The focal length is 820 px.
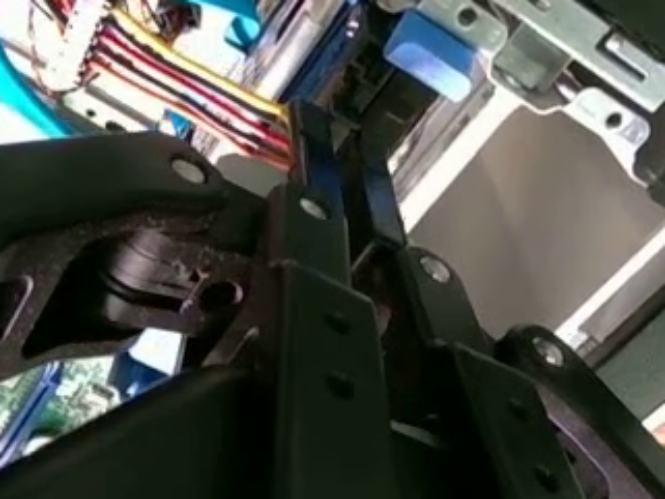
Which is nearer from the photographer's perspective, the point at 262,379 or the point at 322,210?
the point at 262,379

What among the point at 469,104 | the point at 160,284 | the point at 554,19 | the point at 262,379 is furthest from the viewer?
the point at 469,104

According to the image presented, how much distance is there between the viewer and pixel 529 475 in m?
0.088

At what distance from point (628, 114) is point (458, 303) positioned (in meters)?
0.062

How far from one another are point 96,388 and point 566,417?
0.304 metres

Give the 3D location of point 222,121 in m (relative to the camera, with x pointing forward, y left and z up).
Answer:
(0.156, 0.021, 0.025)

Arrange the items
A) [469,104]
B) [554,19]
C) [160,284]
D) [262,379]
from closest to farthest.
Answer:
1. [262,379]
2. [160,284]
3. [554,19]
4. [469,104]

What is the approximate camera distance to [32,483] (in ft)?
0.219

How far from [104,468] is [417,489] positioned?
34mm

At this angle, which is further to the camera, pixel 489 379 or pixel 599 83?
pixel 599 83

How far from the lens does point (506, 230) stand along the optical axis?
261 mm

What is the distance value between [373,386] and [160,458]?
0.024 m

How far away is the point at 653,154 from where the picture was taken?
15.8cm

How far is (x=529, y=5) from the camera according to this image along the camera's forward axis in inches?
5.37

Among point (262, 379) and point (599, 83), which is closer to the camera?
point (262, 379)

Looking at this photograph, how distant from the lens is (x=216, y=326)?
0.118 metres

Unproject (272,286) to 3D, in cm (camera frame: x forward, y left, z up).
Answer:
(9.9, 0.7, -0.4)

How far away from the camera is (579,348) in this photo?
17.7 centimetres

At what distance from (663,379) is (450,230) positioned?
13.2cm

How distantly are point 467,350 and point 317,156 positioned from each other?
46mm

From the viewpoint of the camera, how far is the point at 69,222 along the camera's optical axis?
92 mm

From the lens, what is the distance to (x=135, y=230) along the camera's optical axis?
105mm

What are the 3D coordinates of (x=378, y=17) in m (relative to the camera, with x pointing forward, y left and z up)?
(0.156, -0.009, 0.044)
